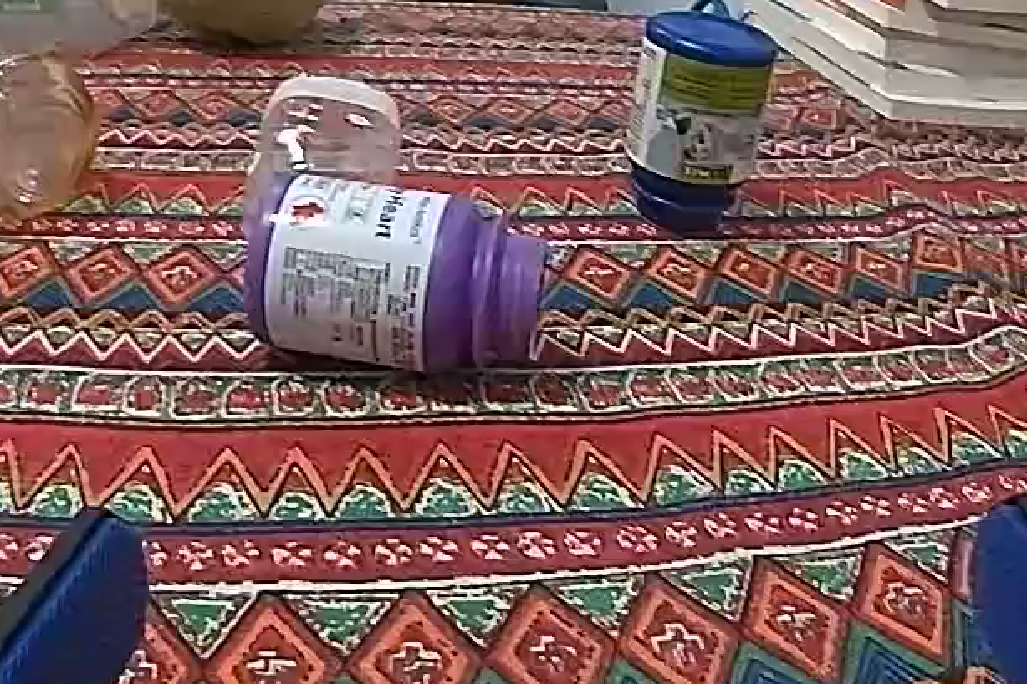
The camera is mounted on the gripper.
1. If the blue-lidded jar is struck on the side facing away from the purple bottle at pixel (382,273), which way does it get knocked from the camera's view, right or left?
left
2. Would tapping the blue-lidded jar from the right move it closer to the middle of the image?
yes
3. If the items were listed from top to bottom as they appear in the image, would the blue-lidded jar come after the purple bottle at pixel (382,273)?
no
